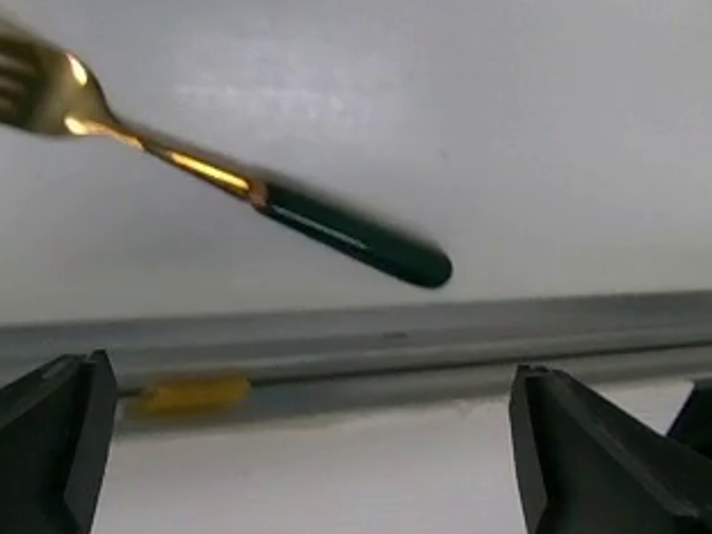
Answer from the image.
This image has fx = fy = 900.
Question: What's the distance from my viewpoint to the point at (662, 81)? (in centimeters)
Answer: 31.7cm

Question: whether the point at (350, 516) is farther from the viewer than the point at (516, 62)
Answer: yes

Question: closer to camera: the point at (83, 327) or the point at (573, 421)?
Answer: the point at (573, 421)

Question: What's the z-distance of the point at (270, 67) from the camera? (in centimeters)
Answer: 25.3cm

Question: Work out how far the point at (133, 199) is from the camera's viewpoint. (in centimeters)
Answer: 25.9cm

